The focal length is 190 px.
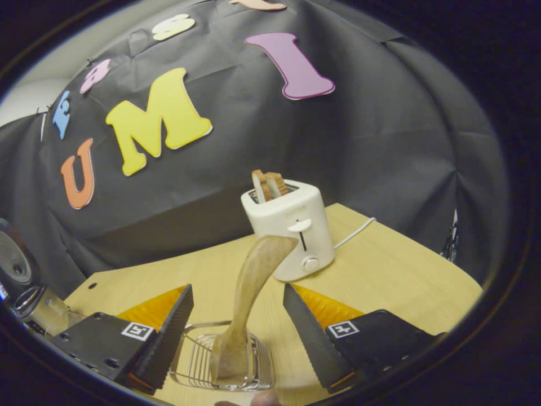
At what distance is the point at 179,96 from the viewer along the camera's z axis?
0.41 m

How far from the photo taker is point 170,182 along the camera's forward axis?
48.9 centimetres

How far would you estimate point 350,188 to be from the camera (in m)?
0.53

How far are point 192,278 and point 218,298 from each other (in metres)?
0.13

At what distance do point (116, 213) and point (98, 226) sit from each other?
0.15m

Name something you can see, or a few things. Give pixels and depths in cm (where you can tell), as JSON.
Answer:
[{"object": "toaster", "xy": [291, 225], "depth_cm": 28.0}, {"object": "table", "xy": [384, 276], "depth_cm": 24.3}, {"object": "chopstick holder", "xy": [197, 366]}]

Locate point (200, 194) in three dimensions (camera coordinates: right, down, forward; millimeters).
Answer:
(-196, -30, 504)

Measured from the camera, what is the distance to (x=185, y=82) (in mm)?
394

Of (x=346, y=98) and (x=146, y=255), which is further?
(x=146, y=255)

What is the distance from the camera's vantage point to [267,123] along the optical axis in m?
0.45

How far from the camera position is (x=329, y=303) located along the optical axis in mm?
100

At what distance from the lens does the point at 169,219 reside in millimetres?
523

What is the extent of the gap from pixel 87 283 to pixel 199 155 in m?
0.90

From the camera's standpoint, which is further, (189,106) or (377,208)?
(377,208)

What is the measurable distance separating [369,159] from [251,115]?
1.189 ft

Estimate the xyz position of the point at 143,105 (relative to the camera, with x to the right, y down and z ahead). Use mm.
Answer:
(-373, -373, 409)

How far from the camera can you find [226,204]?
0.52m

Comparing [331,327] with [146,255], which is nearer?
[331,327]
